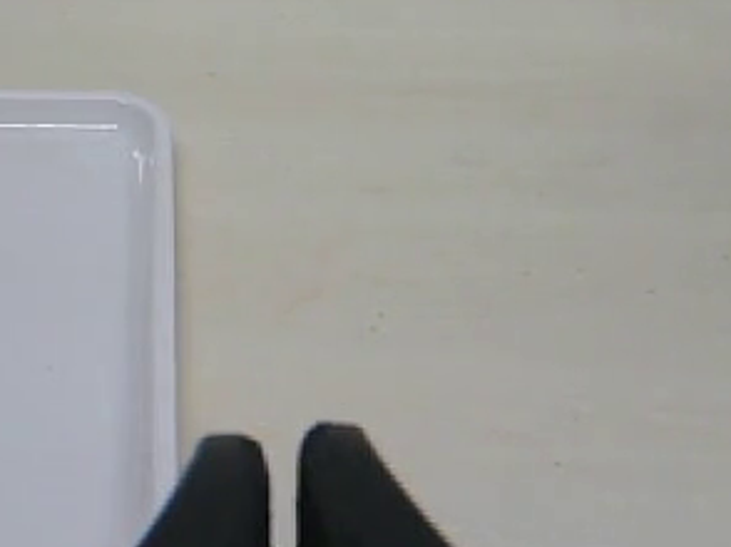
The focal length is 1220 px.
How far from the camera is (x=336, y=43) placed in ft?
2.006

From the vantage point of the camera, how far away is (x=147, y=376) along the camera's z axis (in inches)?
15.66

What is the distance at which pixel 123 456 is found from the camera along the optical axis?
0.371 meters

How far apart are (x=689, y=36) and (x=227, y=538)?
0.606m

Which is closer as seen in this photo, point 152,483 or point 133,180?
point 152,483

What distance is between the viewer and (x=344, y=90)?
57.2 centimetres

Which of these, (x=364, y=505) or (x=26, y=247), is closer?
(x=364, y=505)

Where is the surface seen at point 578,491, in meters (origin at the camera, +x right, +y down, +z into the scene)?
(0.064, 0.066, 0.386)

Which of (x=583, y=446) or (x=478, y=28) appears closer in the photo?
(x=583, y=446)

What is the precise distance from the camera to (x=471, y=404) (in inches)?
16.15

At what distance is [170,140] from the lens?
508 millimetres

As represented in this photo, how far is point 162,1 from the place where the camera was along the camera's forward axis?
0.632 m

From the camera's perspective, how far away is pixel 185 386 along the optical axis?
40.0 centimetres

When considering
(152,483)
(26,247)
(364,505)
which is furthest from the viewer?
(26,247)

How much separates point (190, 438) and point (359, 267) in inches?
4.41

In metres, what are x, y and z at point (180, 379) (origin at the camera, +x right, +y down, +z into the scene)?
(-0.061, 0.035, 0.402)

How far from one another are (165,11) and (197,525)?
56.0cm

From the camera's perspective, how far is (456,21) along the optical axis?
64.6 centimetres

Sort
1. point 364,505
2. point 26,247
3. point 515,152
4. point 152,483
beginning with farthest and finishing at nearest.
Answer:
point 515,152 > point 26,247 > point 152,483 > point 364,505

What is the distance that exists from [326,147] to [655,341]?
6.42 inches

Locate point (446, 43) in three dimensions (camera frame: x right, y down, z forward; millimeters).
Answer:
(40, -116, 623)

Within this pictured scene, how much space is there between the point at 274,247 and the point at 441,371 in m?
0.087

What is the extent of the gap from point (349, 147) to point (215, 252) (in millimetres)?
98
